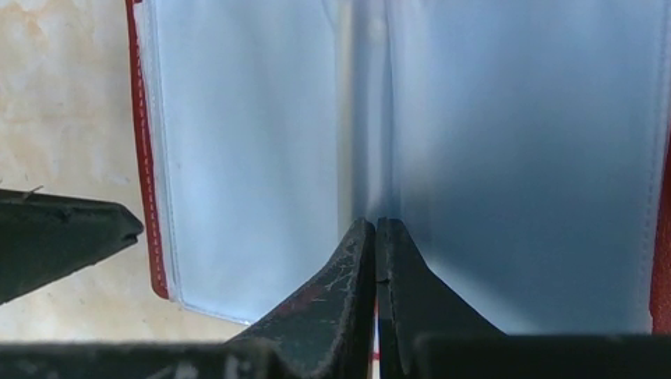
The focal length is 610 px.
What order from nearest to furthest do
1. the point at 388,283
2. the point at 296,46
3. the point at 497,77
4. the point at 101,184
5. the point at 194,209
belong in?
the point at 388,283, the point at 497,77, the point at 296,46, the point at 194,209, the point at 101,184

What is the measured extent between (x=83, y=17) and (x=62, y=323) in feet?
0.400

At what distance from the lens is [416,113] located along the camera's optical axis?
0.135 m

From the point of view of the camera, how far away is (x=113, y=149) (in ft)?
0.671

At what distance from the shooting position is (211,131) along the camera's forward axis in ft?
0.545

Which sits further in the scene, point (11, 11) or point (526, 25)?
point (11, 11)

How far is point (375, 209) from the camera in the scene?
14.7 centimetres

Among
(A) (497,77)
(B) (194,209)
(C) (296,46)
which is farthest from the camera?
(B) (194,209)

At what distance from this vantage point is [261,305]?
0.571 ft

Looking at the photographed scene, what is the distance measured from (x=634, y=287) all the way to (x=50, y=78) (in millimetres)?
192

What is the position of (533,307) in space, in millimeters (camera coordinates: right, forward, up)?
(45, 135, -27)

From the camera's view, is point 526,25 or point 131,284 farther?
point 131,284

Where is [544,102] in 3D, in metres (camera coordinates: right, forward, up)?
(0.043, 0.119, 0.018)

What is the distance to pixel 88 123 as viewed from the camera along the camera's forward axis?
0.207m

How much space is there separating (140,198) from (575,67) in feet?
0.476

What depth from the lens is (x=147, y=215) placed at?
19.7cm

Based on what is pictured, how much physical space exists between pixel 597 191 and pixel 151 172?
127 millimetres

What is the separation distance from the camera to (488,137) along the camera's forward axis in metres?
0.127

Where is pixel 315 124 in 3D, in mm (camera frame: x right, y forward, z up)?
(-4, 149, 16)

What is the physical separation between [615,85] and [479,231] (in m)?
0.044

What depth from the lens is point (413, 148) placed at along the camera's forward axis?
13.8 cm

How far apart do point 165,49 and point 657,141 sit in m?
0.125

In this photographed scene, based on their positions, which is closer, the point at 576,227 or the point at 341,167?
the point at 576,227
